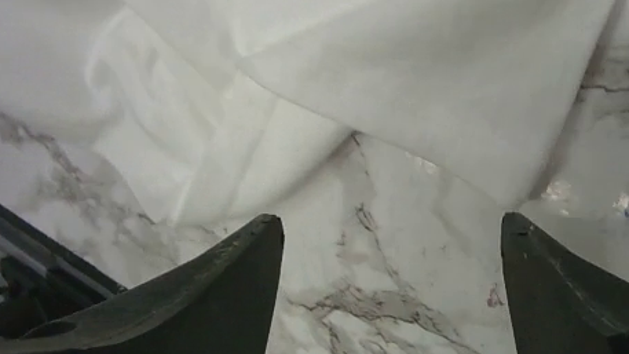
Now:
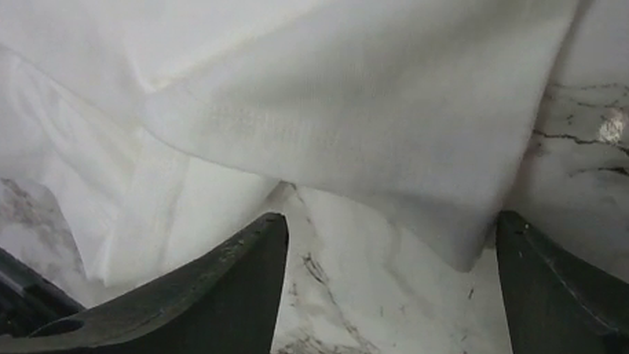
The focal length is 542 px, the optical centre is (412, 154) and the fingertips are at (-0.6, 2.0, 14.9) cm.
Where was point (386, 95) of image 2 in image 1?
[460, 61]
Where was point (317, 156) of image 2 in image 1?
[392, 111]
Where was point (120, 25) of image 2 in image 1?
[232, 3]
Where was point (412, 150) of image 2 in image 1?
[475, 110]
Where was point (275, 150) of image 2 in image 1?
[359, 104]
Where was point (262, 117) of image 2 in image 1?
[353, 73]
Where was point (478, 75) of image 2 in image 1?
[536, 46]
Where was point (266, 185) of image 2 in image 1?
[335, 141]
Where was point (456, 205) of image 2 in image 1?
[508, 158]
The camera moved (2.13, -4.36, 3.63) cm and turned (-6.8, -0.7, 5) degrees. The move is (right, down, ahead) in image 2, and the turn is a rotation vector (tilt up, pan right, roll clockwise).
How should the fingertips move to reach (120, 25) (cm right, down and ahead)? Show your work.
Same point in image 1: (232, 3)
Lens distortion: small
Without the rotation = (232, 3) rotated by (6.8, 0.7, -5) degrees = (217, -51)
Disparity in x = 217 - 120 = 97 px
Pixels from centre = 217 - 412 = -195 px
Depth = (focal length · move right - pixels from centre · move ahead) / disparity = (542 · 2.13 - (-195) · 3.63) / 97 = (1154.46 - (-707.85)) / 97 = 1862.31 / 97 = 19.2 cm
Right of the camera ≈ -10.5 cm
Down from the camera ≈ -4.6 cm
Offset = (right, down, depth) - fingertips = (-10.5, -4.6, 19.2) - (-0.6, 2.0, 14.9) = (-9.9, -6.6, 4.3) cm
Is that point where the fingertips would close? no
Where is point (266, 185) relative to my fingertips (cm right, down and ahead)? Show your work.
Same point in image 1: (335, 141)
Lens distortion: small
Without the rotation = (335, 141) rotated by (6.8, 0.7, -5) degrees = (337, 83)
Disparity in y = 83 - 185 = -102 px
Pixels from centre = 83 - 154 = -71 px
Depth = (focal length · move down - pixels from centre · move ahead) / disparity = (542 · (-4.36) - (-71) · 3.63) / (-102) = (-2363.12 - (-257.73)) / (-102) = -2105.39 / (-102) = 20.6 cm
Right of the camera = (x - centre x) · depth / focal length = (266 - 412) · 20.6 / 542 = -5.5 cm
Down from the camera = (y - centre y) · depth / focal length = (185 - 154) · 20.6 / 542 = 1.2 cm
Offset = (right, down, depth) - fingertips = (-5.5, 1.2, 20.6) - (-0.6, 2.0, 14.9) = (-4.9, -0.8, 5.7) cm
Is that point where the fingertips would close? no
